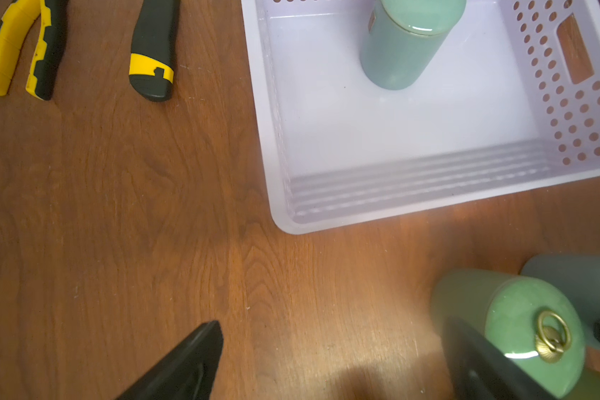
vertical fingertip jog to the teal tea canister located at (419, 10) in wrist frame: up by 124 mm
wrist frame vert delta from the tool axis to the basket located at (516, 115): up by 31 mm
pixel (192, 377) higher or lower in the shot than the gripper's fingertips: lower
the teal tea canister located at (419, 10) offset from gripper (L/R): right by 71 mm
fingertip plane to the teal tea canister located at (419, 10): 183 mm
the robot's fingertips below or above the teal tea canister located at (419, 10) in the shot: below
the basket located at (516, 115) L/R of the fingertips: right
